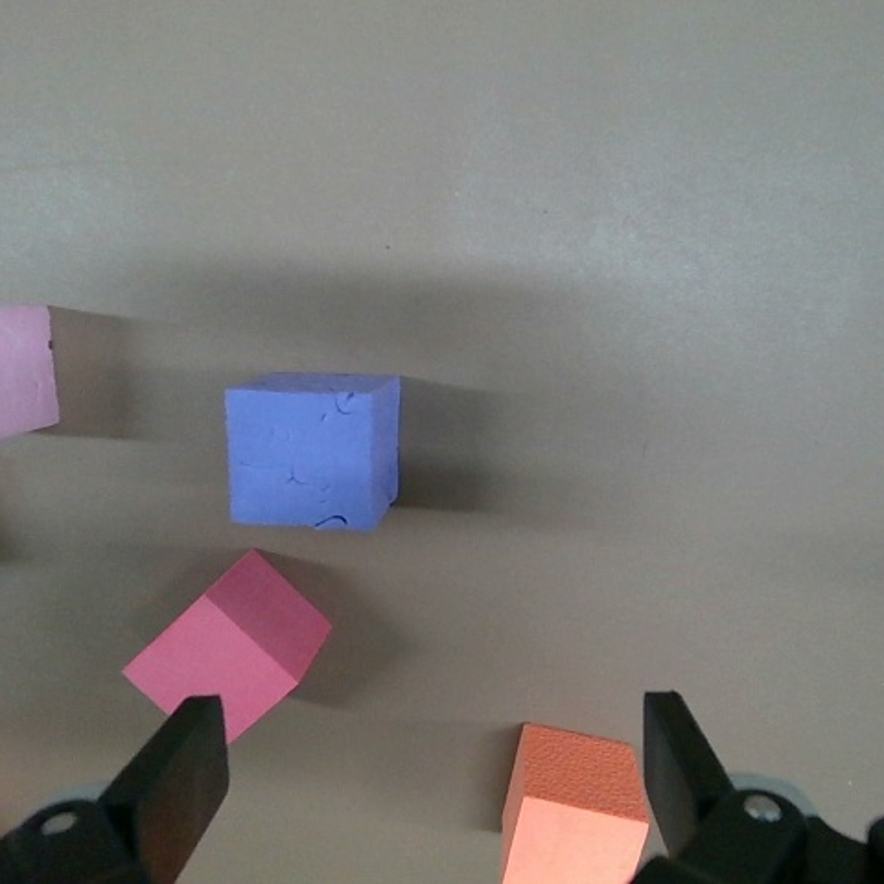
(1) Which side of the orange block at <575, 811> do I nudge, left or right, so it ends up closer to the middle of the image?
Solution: right
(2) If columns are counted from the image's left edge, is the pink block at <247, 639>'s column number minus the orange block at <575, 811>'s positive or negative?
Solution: negative
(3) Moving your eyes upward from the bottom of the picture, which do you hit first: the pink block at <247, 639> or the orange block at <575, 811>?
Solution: the orange block
